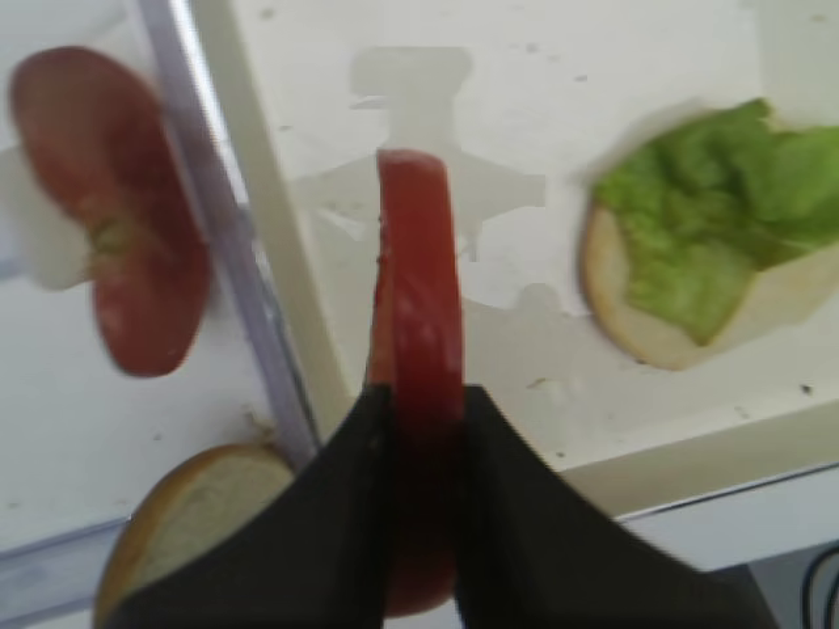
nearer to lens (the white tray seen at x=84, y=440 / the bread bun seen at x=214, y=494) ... The bread bun.
